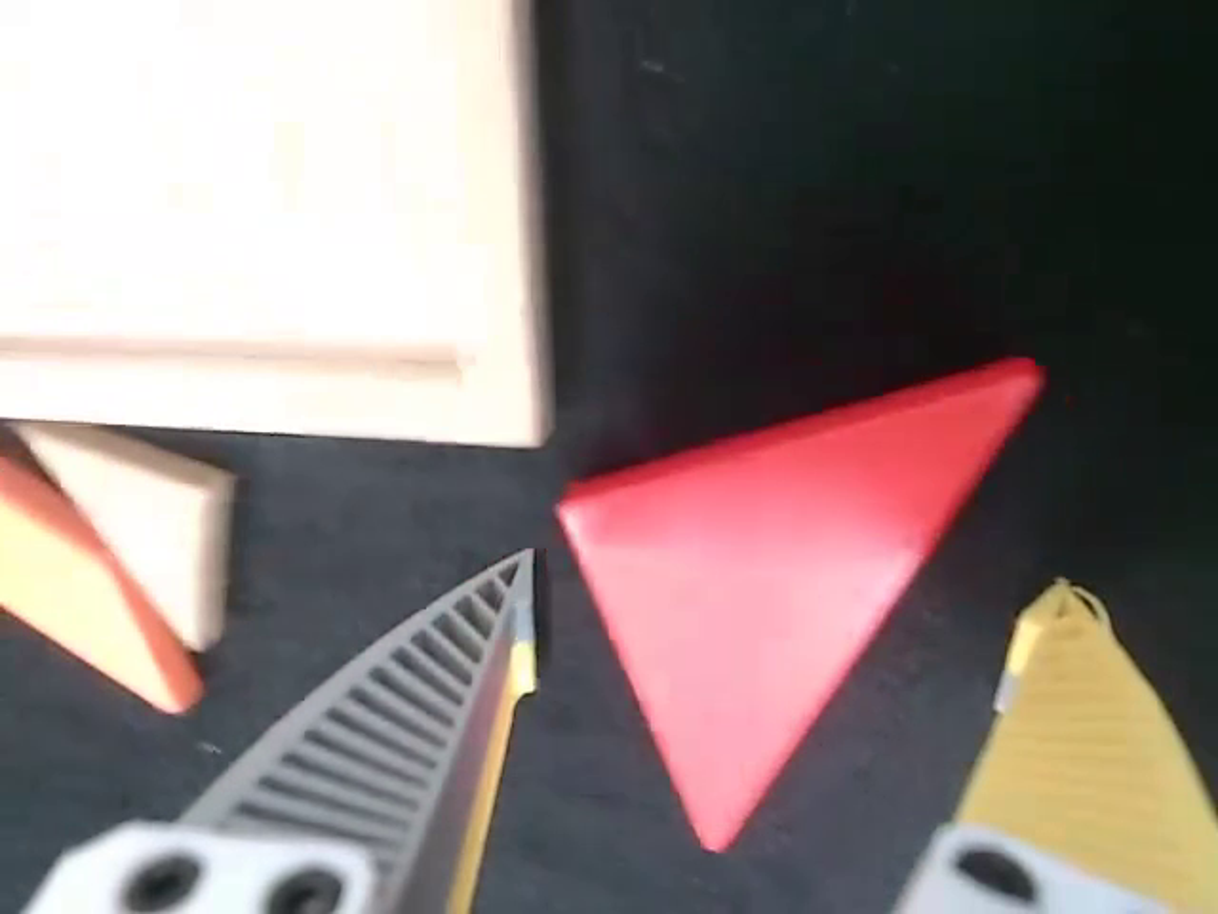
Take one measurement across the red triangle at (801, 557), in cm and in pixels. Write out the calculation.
Physical size ≈ 4.1 cm
Edge pixels: (659, 460), (886, 616)
Apparent size = sqrt((886 - 659)^2 + (616 - 460)^2) = 275 px
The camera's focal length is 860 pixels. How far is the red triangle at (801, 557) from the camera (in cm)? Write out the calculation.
Distance = focal length * physical size / apparent size = 860 * 4.1 / 275 = 12.8 cm
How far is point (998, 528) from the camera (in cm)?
12.5
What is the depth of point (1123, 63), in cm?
10.0
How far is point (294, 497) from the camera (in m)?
0.155
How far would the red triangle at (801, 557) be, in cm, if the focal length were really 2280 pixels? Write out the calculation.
Distance = focal length * physical size / apparent size = 2280 * 4.1 / 275 = 34.0 cm
